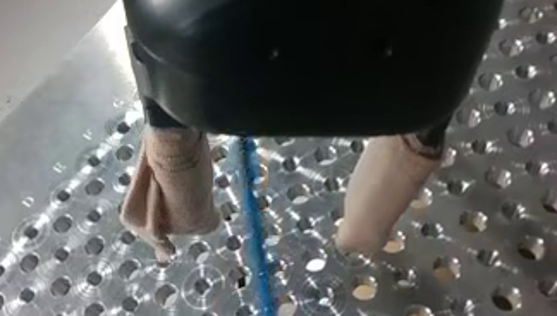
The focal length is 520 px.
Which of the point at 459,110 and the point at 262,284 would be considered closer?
the point at 262,284

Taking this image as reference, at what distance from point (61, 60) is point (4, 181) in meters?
0.07

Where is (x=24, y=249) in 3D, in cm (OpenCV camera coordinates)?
(-10.6, 3.8, 21.3)

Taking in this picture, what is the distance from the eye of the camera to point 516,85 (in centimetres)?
21.3

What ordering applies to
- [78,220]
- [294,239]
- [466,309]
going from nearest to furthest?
[466,309] < [294,239] < [78,220]

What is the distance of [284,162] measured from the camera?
21.4 centimetres

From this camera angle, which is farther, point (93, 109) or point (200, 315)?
point (93, 109)

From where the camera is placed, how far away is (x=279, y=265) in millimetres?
191

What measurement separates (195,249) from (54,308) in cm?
5.9

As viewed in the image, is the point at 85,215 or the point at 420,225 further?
the point at 85,215

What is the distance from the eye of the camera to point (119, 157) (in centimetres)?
23.1

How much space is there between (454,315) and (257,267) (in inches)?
2.72

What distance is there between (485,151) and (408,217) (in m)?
0.04

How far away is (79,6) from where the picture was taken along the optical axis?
30.4cm

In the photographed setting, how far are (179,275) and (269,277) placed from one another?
3.5 centimetres

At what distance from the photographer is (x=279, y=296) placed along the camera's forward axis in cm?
18.4

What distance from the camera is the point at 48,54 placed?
0.931 feet

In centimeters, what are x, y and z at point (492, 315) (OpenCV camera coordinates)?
(6.9, 5.1, 16.9)

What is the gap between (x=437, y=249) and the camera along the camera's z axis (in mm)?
184

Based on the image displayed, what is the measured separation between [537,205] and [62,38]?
24.8cm

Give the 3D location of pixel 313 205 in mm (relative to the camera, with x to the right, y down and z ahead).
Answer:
(14, 18, 201)

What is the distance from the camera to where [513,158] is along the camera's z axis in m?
0.20

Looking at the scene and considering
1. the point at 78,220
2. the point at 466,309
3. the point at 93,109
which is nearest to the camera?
the point at 466,309
